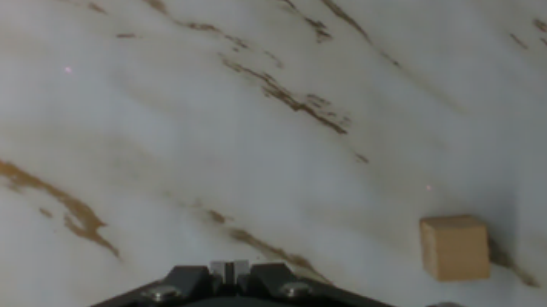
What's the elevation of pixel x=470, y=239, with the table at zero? 0.032 m.
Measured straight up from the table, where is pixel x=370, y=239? 0.000 m.
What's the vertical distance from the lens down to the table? 0.420 m.
